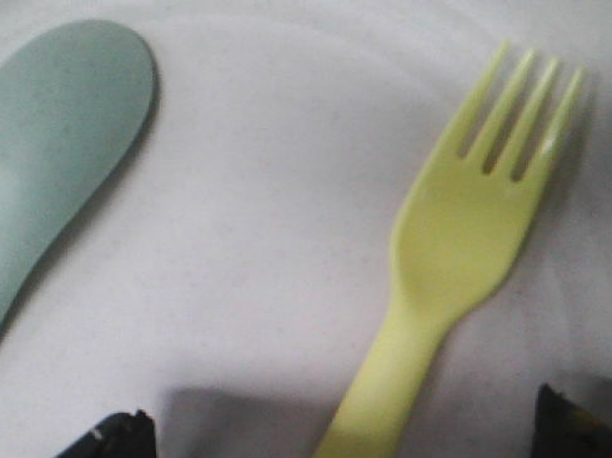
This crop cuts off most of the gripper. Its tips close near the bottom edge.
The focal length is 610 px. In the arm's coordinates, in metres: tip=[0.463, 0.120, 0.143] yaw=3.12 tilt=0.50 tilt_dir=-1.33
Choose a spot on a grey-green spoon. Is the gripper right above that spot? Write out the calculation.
Grey-green spoon: pixel (61, 111)
Spot straight below the gripper: (351, 446)
Error right in the image ≈ -0.064 m
Error up in the image ≈ 0.075 m
Image right, in the arm's axes = (cos(yaw), sin(yaw)) = (cos(3.12), sin(3.12)) = (-1.000, 0.022)
Image up, in the arm's axes = (-sin(yaw), cos(yaw)) = (-0.022, -1.000)
Move = error right × image right + error up × image up = -0.064 × (-1.000, 0.022) + 0.075 × (-0.022, -1.000) = (0.062, -0.076) m
Goal = tip + move = (0.463, 0.120) + (0.062, -0.076) = (0.525, 0.044) m
Distance to move = √(0.062² + (-0.076)²) = 0.098 m
Lined up (within 0.02 m)? 0.098 ≥ 0.02, so no
